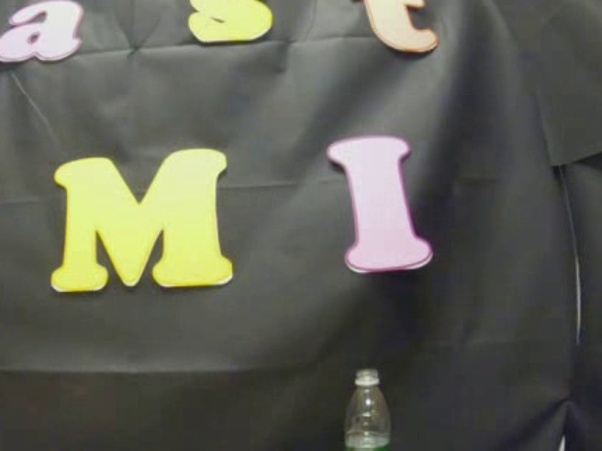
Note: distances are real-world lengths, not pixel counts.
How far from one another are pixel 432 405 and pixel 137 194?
2.473 ft

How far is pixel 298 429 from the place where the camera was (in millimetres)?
750

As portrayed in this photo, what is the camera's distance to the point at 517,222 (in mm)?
911

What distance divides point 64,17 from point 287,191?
75.8 cm

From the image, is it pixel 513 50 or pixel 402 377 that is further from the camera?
pixel 513 50

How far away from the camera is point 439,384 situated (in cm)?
81.0

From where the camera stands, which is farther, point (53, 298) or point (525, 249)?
point (525, 249)

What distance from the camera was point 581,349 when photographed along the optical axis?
813 millimetres

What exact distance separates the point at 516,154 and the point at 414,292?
46.0cm

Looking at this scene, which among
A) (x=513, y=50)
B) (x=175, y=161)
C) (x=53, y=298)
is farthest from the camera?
(x=513, y=50)

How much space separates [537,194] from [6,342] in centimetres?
119.4

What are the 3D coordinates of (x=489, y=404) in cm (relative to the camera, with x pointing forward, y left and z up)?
(81.3, -41.9, -39.9)

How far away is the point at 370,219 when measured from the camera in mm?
862

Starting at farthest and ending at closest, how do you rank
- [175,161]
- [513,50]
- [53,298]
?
[513,50], [175,161], [53,298]

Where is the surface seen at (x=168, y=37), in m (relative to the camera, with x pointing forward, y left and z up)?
(0.928, 0.279, 0.513)

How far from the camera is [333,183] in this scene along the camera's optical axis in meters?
0.883

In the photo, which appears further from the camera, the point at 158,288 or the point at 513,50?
the point at 513,50

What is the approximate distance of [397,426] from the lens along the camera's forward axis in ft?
2.554

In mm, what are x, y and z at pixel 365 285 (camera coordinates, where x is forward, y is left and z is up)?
(833, -124, -125)

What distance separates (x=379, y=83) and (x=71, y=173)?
701 mm

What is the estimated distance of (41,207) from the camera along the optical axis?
2.572 feet

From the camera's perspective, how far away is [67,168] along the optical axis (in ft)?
2.679

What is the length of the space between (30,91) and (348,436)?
1004 millimetres
